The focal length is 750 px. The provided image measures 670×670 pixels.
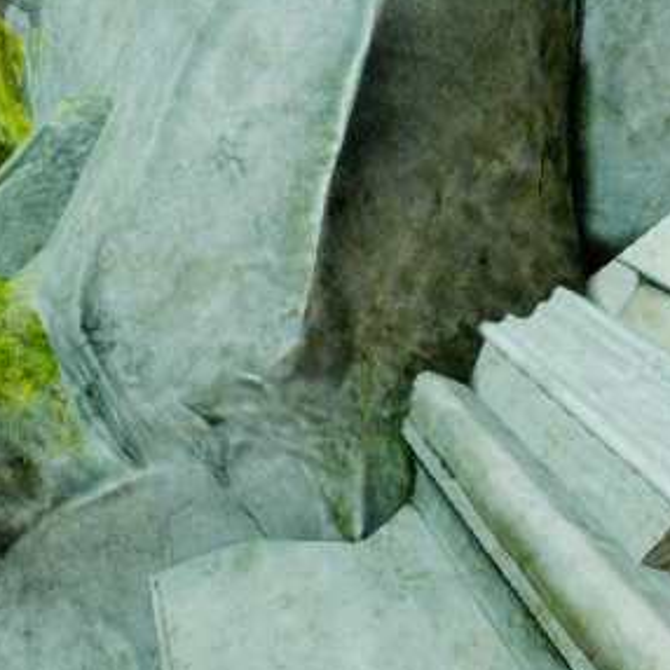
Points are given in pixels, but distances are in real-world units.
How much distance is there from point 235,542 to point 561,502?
911 mm

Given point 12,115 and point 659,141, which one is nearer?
point 659,141

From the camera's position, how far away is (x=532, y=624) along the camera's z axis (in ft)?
5.53

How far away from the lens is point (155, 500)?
2243 millimetres

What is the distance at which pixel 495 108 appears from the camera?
7.41ft

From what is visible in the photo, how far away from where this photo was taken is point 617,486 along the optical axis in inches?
71.1

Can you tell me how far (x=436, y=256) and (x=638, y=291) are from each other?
615mm

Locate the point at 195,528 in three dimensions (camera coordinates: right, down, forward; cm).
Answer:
(-43, 59, 221)

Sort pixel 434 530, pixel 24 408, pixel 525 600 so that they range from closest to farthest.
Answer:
pixel 525 600, pixel 434 530, pixel 24 408

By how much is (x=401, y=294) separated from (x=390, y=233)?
18 cm

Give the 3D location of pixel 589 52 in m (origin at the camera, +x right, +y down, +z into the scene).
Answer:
(0.73, -0.83, 2.47)

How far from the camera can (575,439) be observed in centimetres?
195

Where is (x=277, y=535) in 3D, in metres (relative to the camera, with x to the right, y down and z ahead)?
(-0.17, 0.58, 2.12)

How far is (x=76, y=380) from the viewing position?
8.01 feet

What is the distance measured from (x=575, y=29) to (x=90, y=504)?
2083 mm

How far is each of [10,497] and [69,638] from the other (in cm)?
54

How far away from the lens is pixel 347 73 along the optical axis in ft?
6.85

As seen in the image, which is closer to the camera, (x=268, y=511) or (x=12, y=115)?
(x=268, y=511)

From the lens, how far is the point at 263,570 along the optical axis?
6.67ft

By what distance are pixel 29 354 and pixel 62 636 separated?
985 millimetres

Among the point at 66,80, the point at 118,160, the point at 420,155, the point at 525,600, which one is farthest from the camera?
the point at 66,80

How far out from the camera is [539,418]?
2.07 metres

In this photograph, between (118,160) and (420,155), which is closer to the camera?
(420,155)
